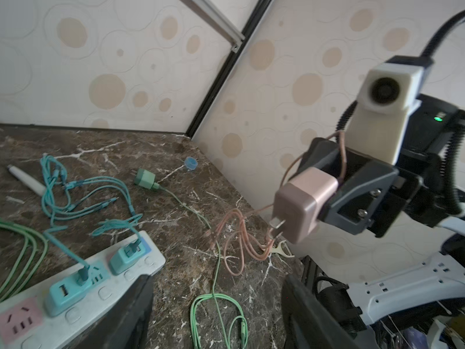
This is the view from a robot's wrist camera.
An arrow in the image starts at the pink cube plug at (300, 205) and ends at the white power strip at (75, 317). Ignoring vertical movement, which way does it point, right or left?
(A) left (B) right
A
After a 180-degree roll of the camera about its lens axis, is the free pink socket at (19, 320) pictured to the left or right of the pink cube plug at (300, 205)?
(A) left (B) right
B
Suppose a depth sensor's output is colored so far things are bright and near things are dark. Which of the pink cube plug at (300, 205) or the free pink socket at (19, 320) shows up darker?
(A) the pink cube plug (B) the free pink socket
A
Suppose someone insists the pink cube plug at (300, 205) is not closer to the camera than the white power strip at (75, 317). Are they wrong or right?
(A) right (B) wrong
B
